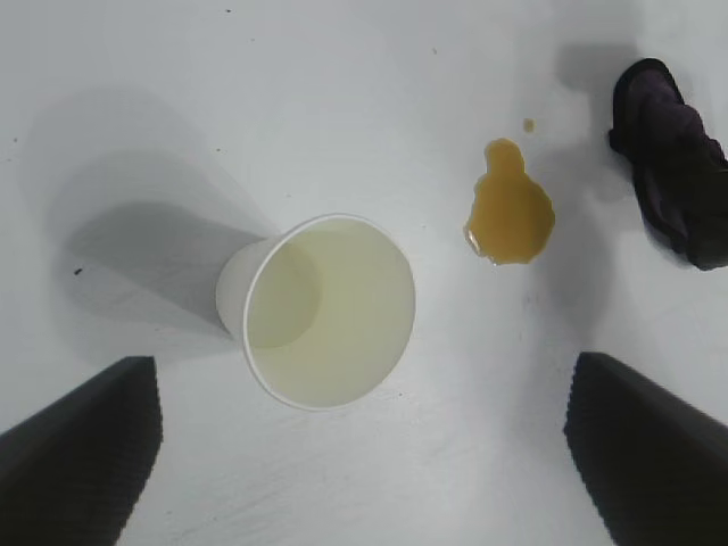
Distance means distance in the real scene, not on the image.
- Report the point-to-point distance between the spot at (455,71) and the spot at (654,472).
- 10.2 in
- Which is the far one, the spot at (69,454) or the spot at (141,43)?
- the spot at (141,43)
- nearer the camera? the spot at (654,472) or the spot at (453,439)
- the spot at (654,472)
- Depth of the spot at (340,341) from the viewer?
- 10.1 in
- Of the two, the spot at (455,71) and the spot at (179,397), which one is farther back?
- the spot at (455,71)
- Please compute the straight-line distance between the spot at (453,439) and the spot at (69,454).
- 10.3 in
